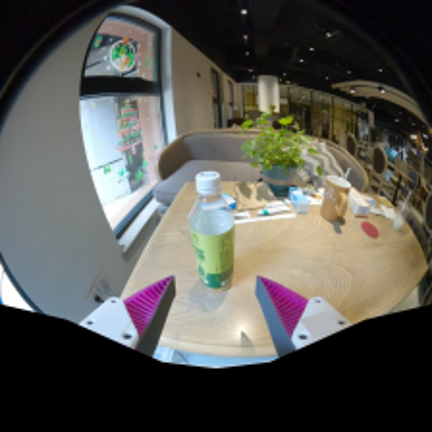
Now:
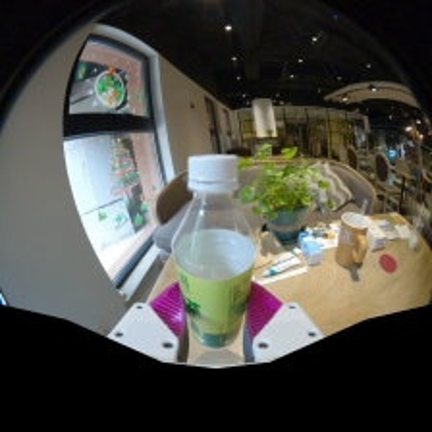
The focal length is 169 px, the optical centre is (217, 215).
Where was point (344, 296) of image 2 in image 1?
[327, 241]
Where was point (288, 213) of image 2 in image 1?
[281, 168]
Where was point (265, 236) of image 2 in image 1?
[260, 185]
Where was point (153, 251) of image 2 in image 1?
[152, 205]
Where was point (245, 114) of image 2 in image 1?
[250, 88]
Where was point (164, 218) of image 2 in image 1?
[165, 175]
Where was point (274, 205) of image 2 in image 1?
[270, 160]
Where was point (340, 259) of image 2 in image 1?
[324, 213]
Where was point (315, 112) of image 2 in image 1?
[321, 97]
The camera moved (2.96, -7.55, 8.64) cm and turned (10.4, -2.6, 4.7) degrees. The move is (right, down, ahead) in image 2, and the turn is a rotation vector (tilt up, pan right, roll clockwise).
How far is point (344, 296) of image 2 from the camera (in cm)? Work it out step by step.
Match in image 1: (327, 241)
Lens distortion: too large to triangulate
Estimated depth ~ 26.8 cm
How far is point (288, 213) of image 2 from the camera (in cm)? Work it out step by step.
Match in image 1: (281, 168)
Lens distortion: too large to triangulate
Estimated depth ~ 45.2 cm
